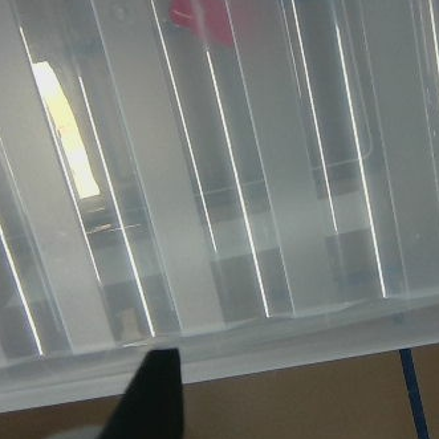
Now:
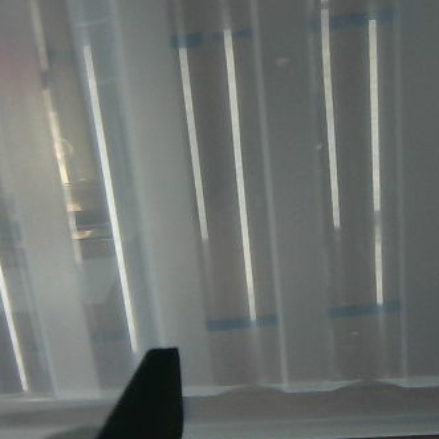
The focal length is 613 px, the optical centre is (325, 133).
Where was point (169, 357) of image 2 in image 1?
on the gripper
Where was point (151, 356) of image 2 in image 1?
on the gripper
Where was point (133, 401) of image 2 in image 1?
on the gripper
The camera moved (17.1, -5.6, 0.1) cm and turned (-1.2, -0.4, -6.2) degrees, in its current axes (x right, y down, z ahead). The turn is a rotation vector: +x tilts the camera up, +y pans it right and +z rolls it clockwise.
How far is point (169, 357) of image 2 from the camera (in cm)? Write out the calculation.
Same point in image 1: it moves with the camera, so can't triangulate
Depth: about 13.7 cm
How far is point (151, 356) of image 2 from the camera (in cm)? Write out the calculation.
Same point in image 1: it moves with the camera, so can't triangulate
Depth: about 14.0 cm
